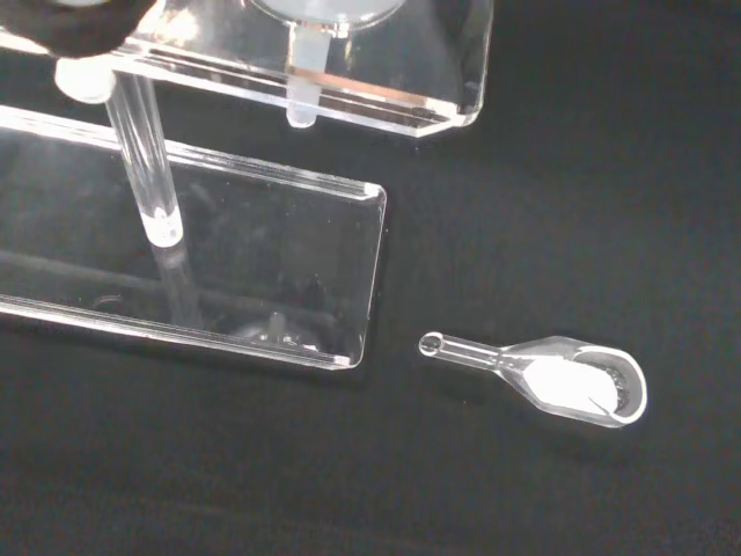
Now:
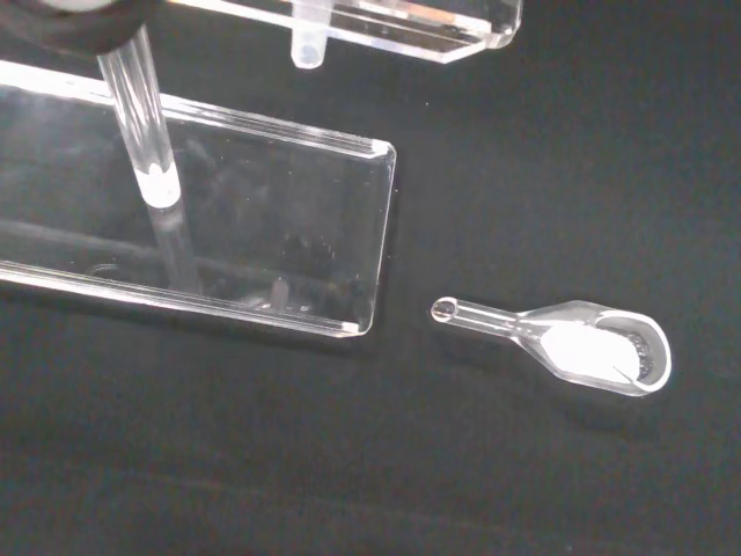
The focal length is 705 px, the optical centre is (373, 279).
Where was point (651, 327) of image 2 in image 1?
[627, 361]
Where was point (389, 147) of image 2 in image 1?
[380, 190]
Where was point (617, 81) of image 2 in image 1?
[597, 126]
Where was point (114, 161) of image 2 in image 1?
[120, 203]
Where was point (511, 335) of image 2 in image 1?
[494, 368]
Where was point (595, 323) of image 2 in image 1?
[574, 358]
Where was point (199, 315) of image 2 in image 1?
[199, 348]
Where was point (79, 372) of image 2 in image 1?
[84, 402]
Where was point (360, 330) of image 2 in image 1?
[351, 363]
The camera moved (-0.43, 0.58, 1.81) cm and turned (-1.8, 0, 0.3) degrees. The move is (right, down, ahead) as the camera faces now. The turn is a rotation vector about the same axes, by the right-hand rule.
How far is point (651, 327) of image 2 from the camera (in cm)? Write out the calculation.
Same point in image 1: (627, 361)
Lens distortion: small
Without the rotation = (627, 361) rotated by (1.8, 0, -0.3) degrees = (627, 337)
Disparity in x = 627 - 651 = -24 px
Pixels from centre = 627 - 373 = 254 px
Depth = (focal length × move right - pixels from centre × move ahead) / disparity = (705 × (-0.43) - 254 × 1.81) / (-24) = (-303.15 - 459.74) / (-24) = -762.89 / (-24) = 31.8 cm
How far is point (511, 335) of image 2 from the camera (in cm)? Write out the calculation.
Same point in image 1: (494, 368)
Lens distortion: small
Without the rotation = (494, 368) rotated by (1.8, 0, -0.3) degrees = (494, 345)
Disparity in x = 494 - 511 = -17 px
Pixels from centre = 494 - 373 = 121 px
Depth = (focal length × move right - pixels from centre × move ahead) / disparity = (705 × (-0.43) - 121 × 1.81) / (-17) = (-303.15 - 219.01) / (-17) = -522.16 / (-17) = 30.7 cm
